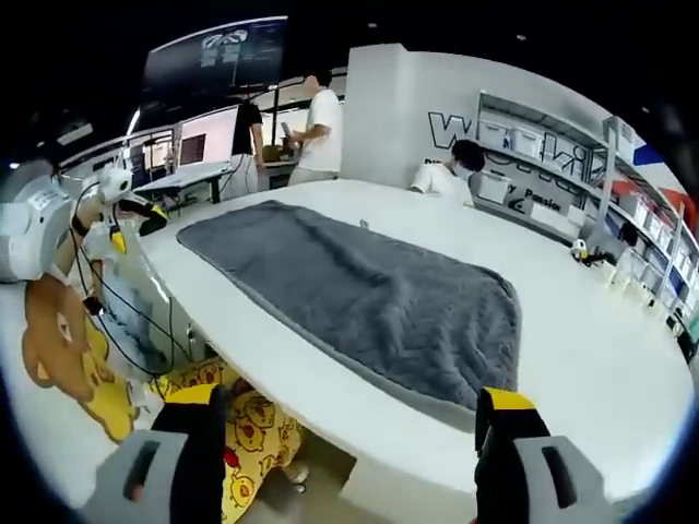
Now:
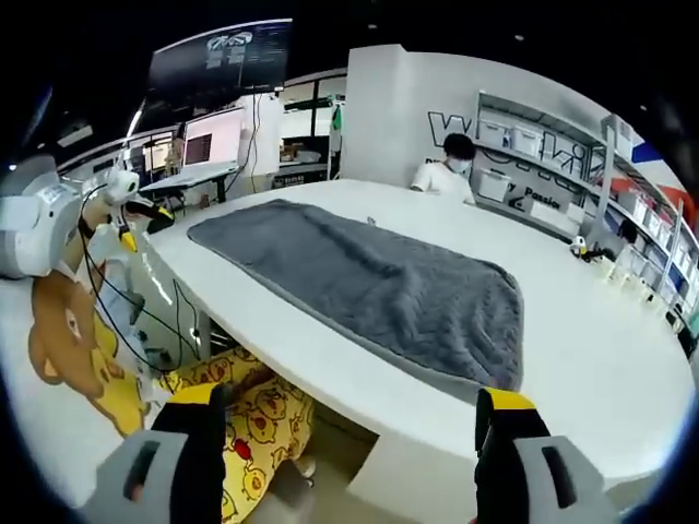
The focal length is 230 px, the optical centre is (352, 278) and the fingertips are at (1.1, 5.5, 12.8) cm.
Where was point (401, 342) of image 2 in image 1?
[385, 360]
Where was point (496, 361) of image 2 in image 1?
[489, 380]
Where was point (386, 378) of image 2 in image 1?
[367, 400]
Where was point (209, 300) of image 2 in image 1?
[190, 309]
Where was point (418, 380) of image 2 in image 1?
[402, 403]
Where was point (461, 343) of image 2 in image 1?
[450, 361]
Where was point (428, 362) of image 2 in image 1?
[413, 384]
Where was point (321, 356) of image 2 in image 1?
[298, 373]
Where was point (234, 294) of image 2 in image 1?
[215, 302]
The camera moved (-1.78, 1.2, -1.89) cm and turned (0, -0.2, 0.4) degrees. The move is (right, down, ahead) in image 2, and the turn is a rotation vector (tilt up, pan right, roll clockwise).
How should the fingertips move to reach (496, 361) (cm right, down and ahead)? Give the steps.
Same point in image 1: (489, 380)
Lens distortion: too large to triangulate
Depth ≈ 19.9 cm
Right of the camera ≈ 15.4 cm
Down from the camera ≈ 9.0 cm
Offset = (right, down, depth) - fingertips = (15.4, 9.0, 19.9) - (1.1, 5.5, 12.8) = (14.3, 3.5, 7.1) cm
Between the fingers? no
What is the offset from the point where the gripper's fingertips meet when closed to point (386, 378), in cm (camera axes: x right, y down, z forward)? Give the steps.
Same point in image 1: (367, 400)
Lens distortion: too large to triangulate
Depth ≈ 19.5 cm
Right of the camera ≈ 3.1 cm
Down from the camera ≈ 9.2 cm
Offset = (right, down, depth) - fingertips = (3.1, 9.2, 19.5) - (1.1, 5.5, 12.8) = (2.0, 3.7, 6.7) cm
Between the fingers? no
